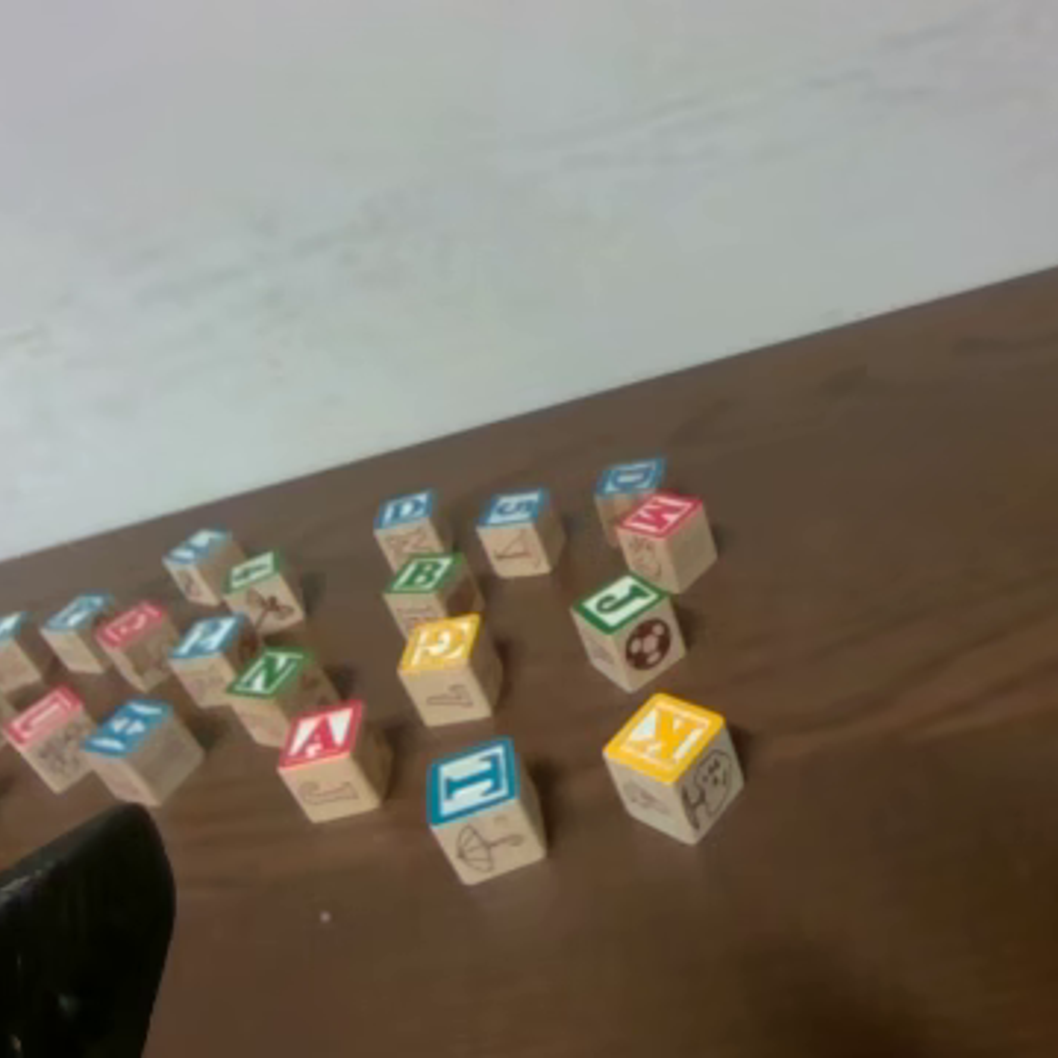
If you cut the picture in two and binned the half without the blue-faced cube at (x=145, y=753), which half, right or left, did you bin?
Right.
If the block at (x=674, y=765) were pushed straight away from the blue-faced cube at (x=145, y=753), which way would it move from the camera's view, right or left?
Right.
